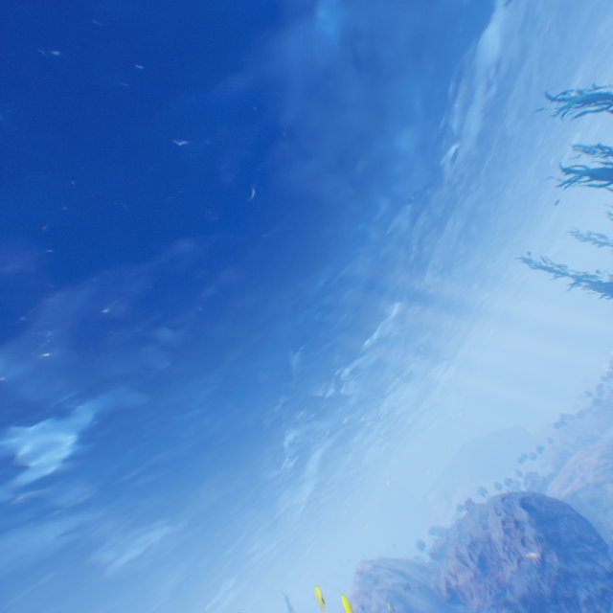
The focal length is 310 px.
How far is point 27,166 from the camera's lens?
5.65m

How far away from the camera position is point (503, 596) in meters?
8.84

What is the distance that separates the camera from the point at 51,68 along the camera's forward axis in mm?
5227

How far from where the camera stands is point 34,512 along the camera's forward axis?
981cm

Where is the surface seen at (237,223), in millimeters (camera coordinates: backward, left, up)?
(-9086, 2059, 2456)

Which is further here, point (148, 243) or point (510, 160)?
point (510, 160)

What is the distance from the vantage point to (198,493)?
15.9m

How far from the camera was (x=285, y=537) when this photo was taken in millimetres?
32281

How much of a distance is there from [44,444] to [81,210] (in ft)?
23.0

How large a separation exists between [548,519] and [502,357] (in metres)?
82.7

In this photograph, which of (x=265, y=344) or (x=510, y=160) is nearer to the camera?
(x=265, y=344)

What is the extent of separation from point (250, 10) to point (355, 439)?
30.8 m

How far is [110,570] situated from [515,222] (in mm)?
35807

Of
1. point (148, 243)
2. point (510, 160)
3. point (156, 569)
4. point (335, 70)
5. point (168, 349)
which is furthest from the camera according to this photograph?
point (510, 160)

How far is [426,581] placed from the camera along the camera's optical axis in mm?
13281

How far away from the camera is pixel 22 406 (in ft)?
25.8

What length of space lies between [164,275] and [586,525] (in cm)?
1536

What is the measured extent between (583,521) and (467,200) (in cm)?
1570

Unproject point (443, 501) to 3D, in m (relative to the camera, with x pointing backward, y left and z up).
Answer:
(-35.78, -16.05, -22.75)

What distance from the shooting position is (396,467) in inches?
2315

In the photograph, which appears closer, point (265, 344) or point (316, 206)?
point (316, 206)

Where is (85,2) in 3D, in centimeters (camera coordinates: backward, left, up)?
(-509, 367, 505)

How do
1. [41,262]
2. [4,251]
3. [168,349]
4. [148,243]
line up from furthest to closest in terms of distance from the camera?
[168,349] → [148,243] → [41,262] → [4,251]
